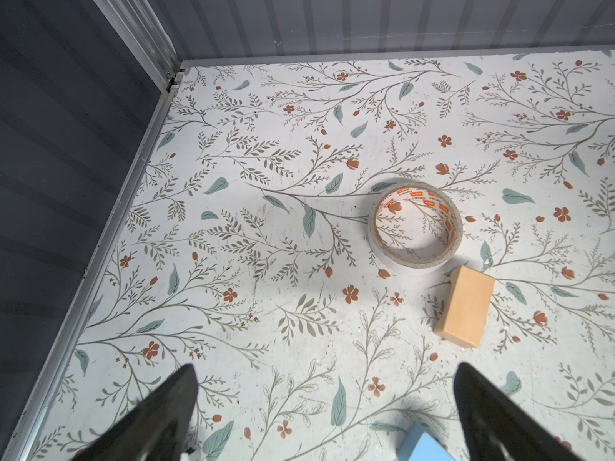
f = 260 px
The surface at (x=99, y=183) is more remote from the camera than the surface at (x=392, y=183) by 3.8 inches.
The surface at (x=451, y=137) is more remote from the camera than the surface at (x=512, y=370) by 3.8 inches.
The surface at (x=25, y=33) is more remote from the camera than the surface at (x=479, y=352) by 3.5 inches.
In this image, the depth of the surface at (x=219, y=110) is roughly 15.5 inches.
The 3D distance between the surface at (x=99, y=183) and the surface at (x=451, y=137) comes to 19.3 inches.
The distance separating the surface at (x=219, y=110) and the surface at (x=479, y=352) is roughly 16.8 inches.
